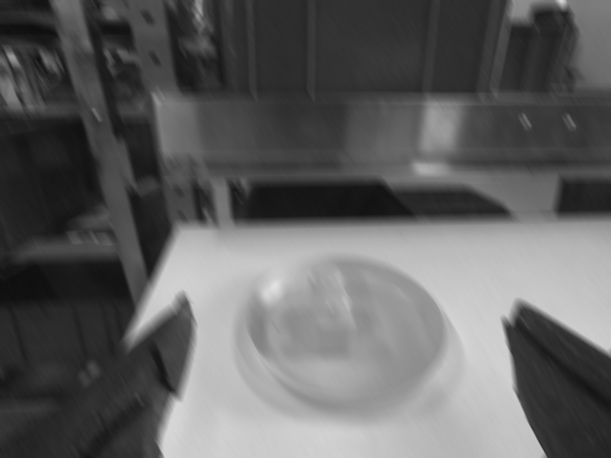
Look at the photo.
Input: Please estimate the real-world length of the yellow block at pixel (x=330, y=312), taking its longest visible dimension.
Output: 78 mm
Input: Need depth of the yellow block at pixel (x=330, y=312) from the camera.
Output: 319 mm
